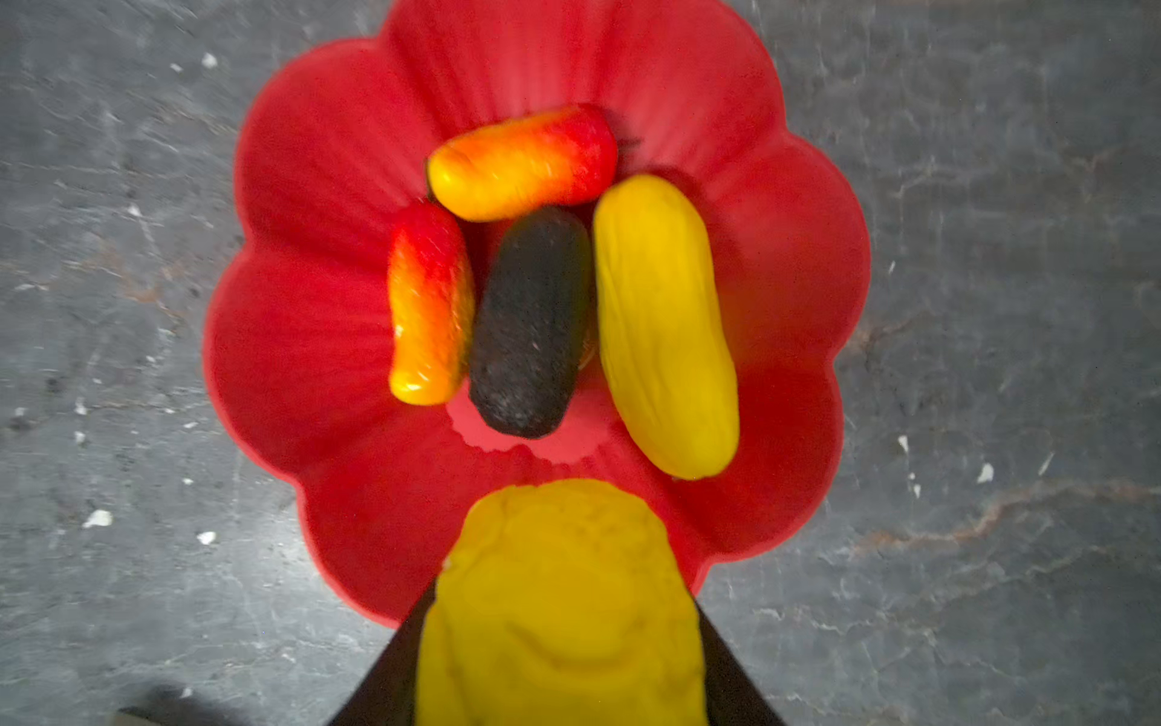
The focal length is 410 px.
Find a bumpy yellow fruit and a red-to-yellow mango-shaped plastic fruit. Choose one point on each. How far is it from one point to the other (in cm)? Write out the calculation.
Bumpy yellow fruit: pixel (667, 361), depth ≈ 15.3 cm
Red-to-yellow mango-shaped plastic fruit: pixel (530, 162), depth ≈ 17.3 cm
Difference across the image ≈ 9.5 cm
Depth difference = 17.3 − 15.3 = 2.0 cm
Distance = √(difference across the image² + depth difference²) = √(9.5² + 2.0²) = 9.7 cm
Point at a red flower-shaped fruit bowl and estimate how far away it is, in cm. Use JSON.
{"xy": [389, 467], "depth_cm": 18.7}
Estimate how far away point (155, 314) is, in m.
0.201
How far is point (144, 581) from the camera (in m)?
0.203
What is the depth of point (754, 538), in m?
0.160
